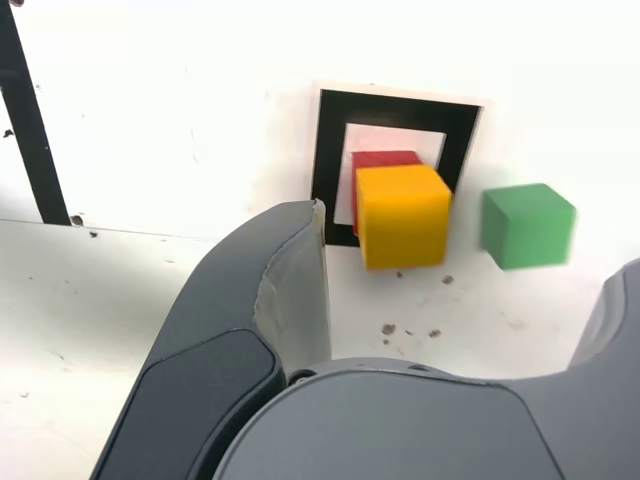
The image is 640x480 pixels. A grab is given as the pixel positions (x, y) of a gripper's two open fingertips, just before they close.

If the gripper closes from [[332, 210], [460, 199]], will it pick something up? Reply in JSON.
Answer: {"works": true}

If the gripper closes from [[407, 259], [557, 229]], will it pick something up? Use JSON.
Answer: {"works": false, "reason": "slips"}

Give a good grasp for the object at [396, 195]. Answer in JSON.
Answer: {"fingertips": [[338, 210], [454, 201]]}

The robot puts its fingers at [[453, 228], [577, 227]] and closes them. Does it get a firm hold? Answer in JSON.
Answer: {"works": true}

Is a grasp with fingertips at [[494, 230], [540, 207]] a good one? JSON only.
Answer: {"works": false, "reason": "too_narrow"}

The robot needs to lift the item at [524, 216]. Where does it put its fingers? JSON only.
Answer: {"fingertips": [[466, 250], [572, 184]]}

